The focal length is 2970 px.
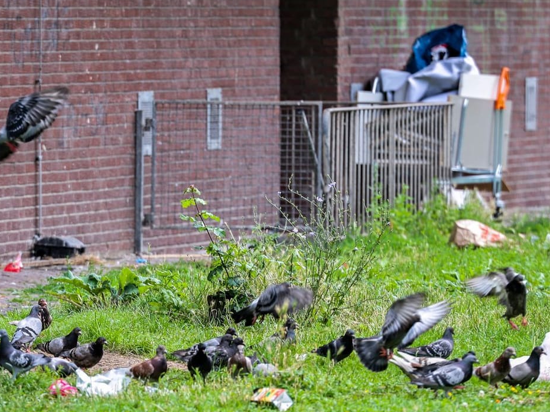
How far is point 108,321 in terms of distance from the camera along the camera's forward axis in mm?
21103

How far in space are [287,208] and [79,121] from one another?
330cm

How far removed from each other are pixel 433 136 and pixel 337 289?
10.2m

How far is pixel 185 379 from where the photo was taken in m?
17.9

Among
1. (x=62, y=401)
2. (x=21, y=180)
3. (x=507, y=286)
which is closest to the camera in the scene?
(x=62, y=401)

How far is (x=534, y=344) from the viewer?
19.7 metres

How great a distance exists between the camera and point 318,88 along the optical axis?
34550 mm

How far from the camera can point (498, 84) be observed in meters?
33.9

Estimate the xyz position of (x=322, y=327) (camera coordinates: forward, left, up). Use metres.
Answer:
(20.84, -0.33, -0.86)

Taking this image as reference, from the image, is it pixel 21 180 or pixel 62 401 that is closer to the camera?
pixel 62 401

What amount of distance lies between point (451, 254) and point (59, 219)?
4.15 meters

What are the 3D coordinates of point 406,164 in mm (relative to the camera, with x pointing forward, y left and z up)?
(31313, -1390, 433)

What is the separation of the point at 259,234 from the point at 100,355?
4836mm

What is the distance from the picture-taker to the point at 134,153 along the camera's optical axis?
100ft

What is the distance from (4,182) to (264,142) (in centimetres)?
478

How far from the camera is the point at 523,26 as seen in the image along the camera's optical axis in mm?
38115

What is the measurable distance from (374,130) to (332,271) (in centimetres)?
908

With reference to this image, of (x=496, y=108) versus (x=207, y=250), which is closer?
(x=207, y=250)

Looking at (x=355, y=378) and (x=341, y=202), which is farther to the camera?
(x=341, y=202)

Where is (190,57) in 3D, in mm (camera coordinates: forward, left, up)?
(31244, 888, 1562)

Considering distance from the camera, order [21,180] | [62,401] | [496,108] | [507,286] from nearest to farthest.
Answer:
1. [62,401]
2. [507,286]
3. [21,180]
4. [496,108]

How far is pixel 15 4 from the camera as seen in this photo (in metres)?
28.1

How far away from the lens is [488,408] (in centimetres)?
1634
